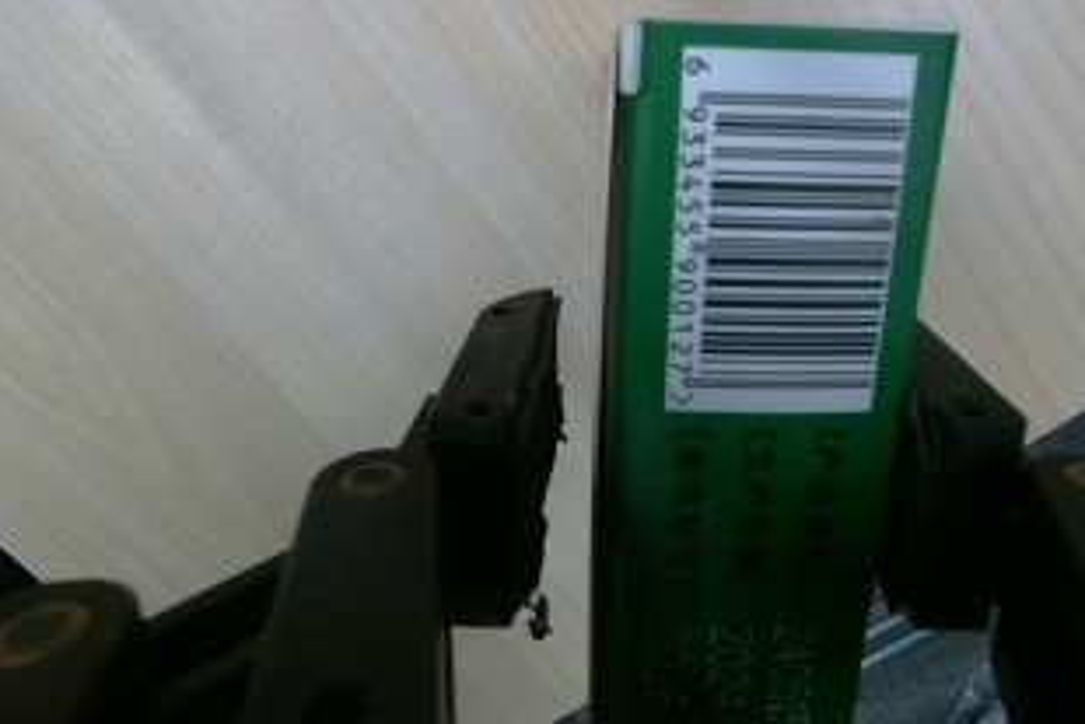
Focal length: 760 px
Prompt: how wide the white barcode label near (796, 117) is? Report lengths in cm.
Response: Somewhere near 2.0cm.

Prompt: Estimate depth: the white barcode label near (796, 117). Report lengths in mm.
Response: About 67mm from the camera.

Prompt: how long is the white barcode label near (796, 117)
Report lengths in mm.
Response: close to 34mm

